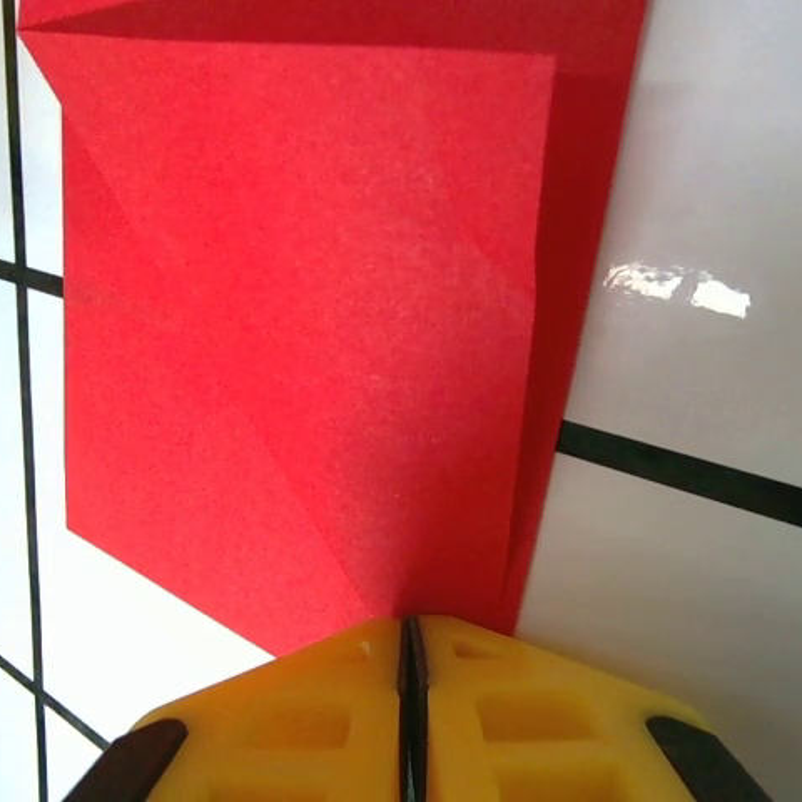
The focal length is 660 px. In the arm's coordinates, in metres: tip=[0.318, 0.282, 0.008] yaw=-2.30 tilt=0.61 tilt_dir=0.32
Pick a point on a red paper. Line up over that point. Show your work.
Red paper: at (323, 335)
Where the gripper would land: (420, 648)
Error right in the image ~ -0.010 m
Error up in the image ~ 0.044 m
Image right, in the arm's axes = (cos(yaw), sin(yaw)) = (cos(-2.30), sin(-2.30)) = (-0.666, -0.746)
Image up, in the arm's axes = (-sin(yaw), cos(yaw)) = (0.746, -0.666)
Move = error right * image right + error up * image up = -0.010 * (-0.666, -0.746) + 0.044 * (0.746, -0.666) = (0.039, -0.022) m
Goal = tip + move = (0.318, 0.282) + (0.039, -0.022) = (0.357, 0.260) m
Distance to move = sqrt(0.039**2 + (-0.022)**2) = 0.045 m
Lined up before the move (within 0.02 m)? 0.045 >= 0.02, so no
